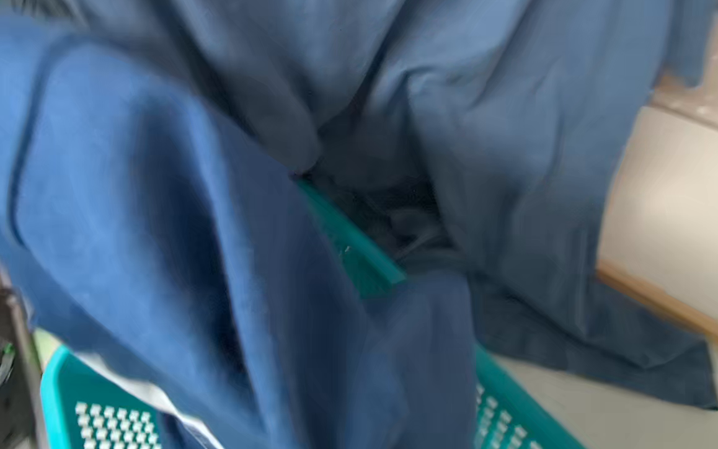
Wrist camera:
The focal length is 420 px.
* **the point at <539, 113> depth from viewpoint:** 354 millimeters.
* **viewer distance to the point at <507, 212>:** 398 millimeters.
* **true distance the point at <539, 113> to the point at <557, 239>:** 113 millimeters.
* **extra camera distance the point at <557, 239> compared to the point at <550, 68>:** 69 millimeters.
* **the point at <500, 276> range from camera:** 404 millimeters.
